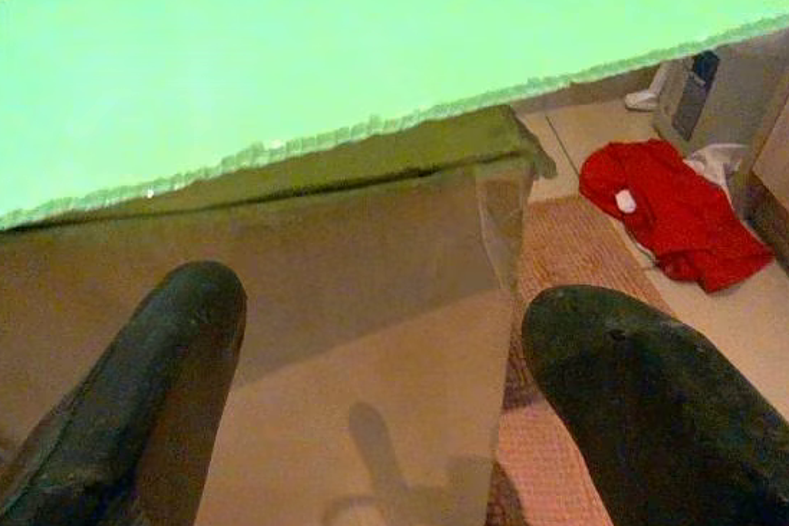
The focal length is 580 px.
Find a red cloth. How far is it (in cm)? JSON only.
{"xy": [683, 222], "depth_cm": 78.6}
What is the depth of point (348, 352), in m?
0.233
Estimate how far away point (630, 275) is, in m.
0.797
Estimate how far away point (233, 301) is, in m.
0.105
